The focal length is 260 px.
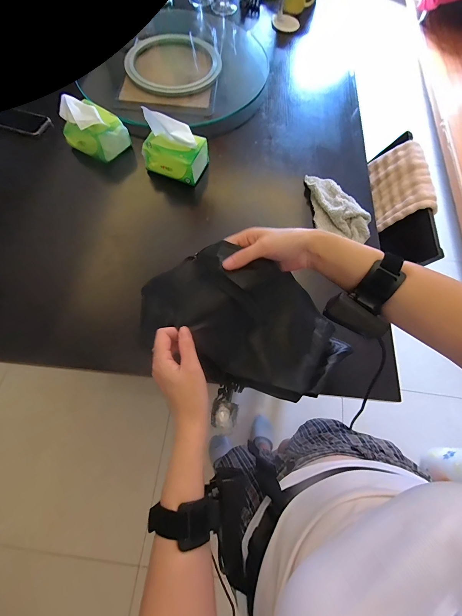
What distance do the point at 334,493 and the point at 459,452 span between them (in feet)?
3.783

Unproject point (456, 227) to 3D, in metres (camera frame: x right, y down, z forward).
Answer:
(1.514, -0.541, 1.759)

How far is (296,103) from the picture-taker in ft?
2.705

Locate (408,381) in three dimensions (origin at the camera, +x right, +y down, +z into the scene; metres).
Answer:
(0.920, 0.381, 1.356)

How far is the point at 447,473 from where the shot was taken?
1.063 m

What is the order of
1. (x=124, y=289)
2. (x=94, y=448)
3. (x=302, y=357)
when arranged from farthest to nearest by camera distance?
(x=94, y=448) → (x=124, y=289) → (x=302, y=357)

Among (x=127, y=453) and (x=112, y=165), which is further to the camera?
(x=127, y=453)

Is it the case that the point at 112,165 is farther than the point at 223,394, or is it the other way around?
the point at 112,165

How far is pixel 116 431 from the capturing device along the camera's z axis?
5.512ft

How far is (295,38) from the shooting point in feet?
3.398

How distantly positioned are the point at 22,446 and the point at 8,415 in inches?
6.91

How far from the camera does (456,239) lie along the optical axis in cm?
173.0

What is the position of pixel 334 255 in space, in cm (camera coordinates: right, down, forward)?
(12.3, -6.3, 31.2)

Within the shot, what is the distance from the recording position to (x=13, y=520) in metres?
1.132

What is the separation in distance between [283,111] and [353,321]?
79.7 cm

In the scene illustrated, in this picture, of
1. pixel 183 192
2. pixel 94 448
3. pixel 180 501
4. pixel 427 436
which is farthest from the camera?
pixel 94 448

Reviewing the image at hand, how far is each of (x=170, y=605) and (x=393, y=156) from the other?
1.051 meters

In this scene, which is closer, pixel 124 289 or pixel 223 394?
pixel 223 394

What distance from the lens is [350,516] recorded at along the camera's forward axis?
26.5 cm

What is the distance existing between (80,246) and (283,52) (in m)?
1.062

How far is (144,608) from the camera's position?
0.737 ft

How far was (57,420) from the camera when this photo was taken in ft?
4.845

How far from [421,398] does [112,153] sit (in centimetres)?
168.5
